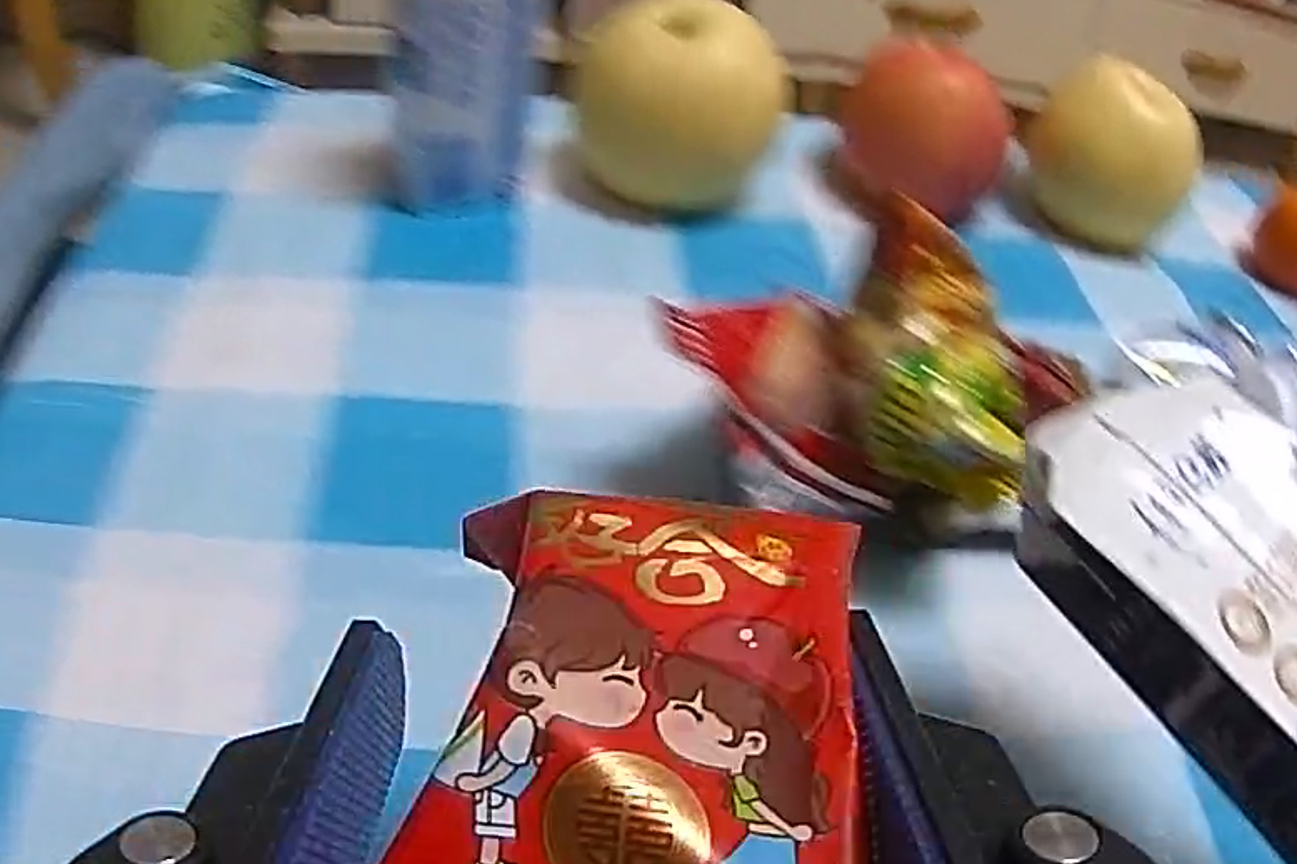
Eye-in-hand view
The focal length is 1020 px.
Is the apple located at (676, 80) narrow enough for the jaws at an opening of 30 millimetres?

no

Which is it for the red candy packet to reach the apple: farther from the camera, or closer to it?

farther

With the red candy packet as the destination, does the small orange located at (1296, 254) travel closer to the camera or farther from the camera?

closer

